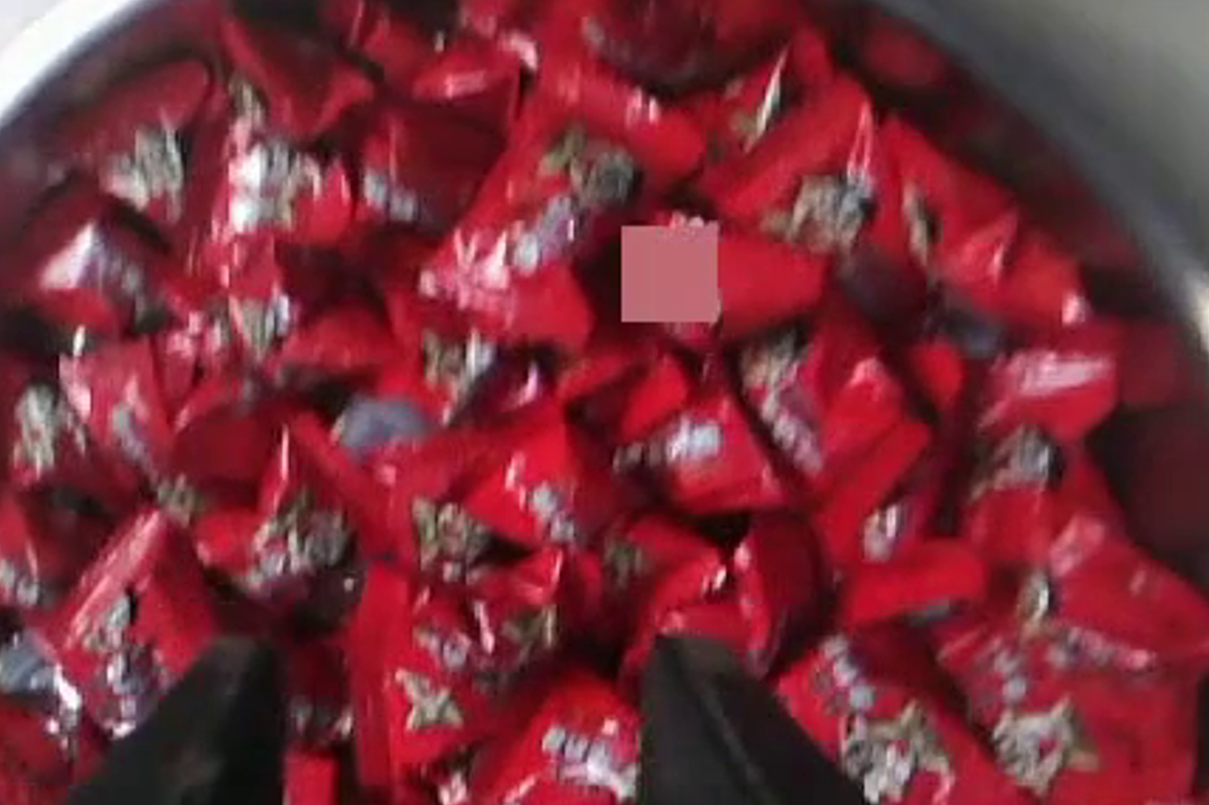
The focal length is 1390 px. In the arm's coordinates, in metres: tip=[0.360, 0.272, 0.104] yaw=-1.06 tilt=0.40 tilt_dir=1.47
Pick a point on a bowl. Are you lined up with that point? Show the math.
Bowl: at (1204, 467)
Spot straight below the gripper: (673, 492)
Gap right in the image ≈ 0.072 m
Gap up in the image ≈ 0.011 m
Image right, in the arm's axes = (cos(yaw), sin(yaw)) = (cos(-1.06), sin(-1.06)) = (0.489, -0.872)
Image up, in the arm's axes = (-sin(yaw), cos(yaw)) = (0.872, 0.489)
Move = gap right × image right + gap up × image up = 0.072 × (0.489, -0.872) + 0.011 × (0.872, 0.489) = (0.045, -0.057) m
Target = tip + move = (0.360, 0.272) + (0.045, -0.057) = (0.405, 0.215) m
Distance to move = √(0.045² + (-0.057)²) = 0.073 m
Lined up (within 0.02 m)? 0.073 ≥ 0.02, so no
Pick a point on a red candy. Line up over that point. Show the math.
Red candy: at (309, 382)
Spot straight below the gripper: (673, 492)
Gap right in the image ≈ -0.063 m
Gap up in the image ≈ 0.013 m
Image right, in the arm's axes = (cos(yaw), sin(yaw)) = (cos(-1.06), sin(-1.06)) = (0.489, -0.872)
Image up, in the arm's axes = (-sin(yaw), cos(yaw)) = (0.872, 0.489)
Move = gap right × image right + gap up × image up = -0.063 × (0.489, -0.872) + 0.013 × (0.872, 0.489) = (-0.019, 0.061) m
Target = tip + move = (0.360, 0.272) + (-0.019, 0.061) = (0.341, 0.333) m
Distance to move = √((-0.019)² + 0.061²) = 0.064 m
Lined up before moving (within 0.02 m)? 0.064 ≥ 0.02, so no
